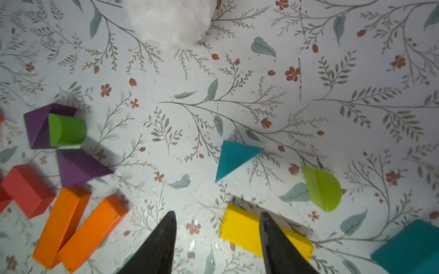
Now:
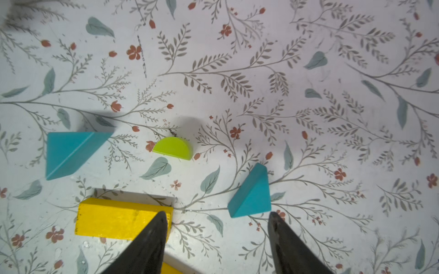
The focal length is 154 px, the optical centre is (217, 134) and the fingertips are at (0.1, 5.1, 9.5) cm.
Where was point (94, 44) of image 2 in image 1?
[256, 62]
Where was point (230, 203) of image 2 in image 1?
[375, 256]
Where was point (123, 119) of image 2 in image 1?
[270, 137]
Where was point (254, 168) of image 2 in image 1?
[413, 225]
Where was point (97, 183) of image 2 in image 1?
[236, 191]
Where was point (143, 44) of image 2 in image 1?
[303, 67]
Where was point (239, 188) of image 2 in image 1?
[389, 242]
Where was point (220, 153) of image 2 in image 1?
[370, 196]
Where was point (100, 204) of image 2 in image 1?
[247, 215]
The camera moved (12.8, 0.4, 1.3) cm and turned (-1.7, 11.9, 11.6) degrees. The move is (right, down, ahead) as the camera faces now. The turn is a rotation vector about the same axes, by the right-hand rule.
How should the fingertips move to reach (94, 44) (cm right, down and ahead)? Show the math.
Match in image 1: (256, 62)
Lens distortion: small
With the camera's turn undone = (256, 62) rotated by (1.7, -11.9, -11.6) degrees = (208, 55)
Parallax in x = 208 - 94 = 114 px
Pixels from centre = 208 - 217 = -9 px
Depth = (focal length × move right - pixels from centre × move ahead) / parallax = (154 × 12.8 - (-9) × 1.3) / 114 = (1971.2 - (-11.7)) / 114 = 1982.9 / 114 = 17.4 cm
Right of the camera ≈ -14.1 cm
Down from the camera ≈ -9.5 cm
From the fingertips = (right, down, depth) - fingertips = (-14.1, -9.5, 17.4) - (0.1, 5.1, 9.5) = (-14.2, -14.6, 7.9) cm
Would the fingertips close on that exact spot? no
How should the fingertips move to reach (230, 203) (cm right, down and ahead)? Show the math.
Match in image 1: (375, 256)
Lens distortion: small
With the camera's turn undone = (375, 256) rotated by (1.7, -11.9, -11.6) degrees = (334, 204)
Parallax in x = 334 - 230 = 104 px
Pixels from centre = 334 - 217 = 117 px
Depth = (focal length × move right - pixels from centre × move ahead) / parallax = (154 × 12.8 - 117 × 1.3) / 104 = (1971.2 - 152.1) / 104 = 1819.1 / 104 = 17.5 cm
Right of the camera ≈ 1.4 cm
Down from the camera ≈ 7.3 cm
From the fingertips = (right, down, depth) - fingertips = (1.4, 7.3, 17.5) - (0.1, 5.1, 9.5) = (1.3, 2.2, 8.0) cm
Would the fingertips close on that exact spot? no
